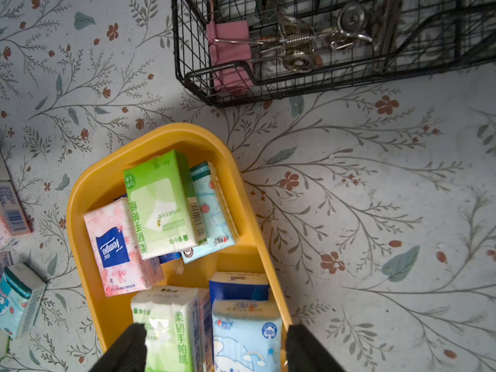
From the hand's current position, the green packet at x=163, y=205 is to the left.
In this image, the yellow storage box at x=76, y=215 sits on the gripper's left.
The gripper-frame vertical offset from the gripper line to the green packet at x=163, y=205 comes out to 0.3 centimeters up.
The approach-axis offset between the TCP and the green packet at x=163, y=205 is 10.3 centimeters.
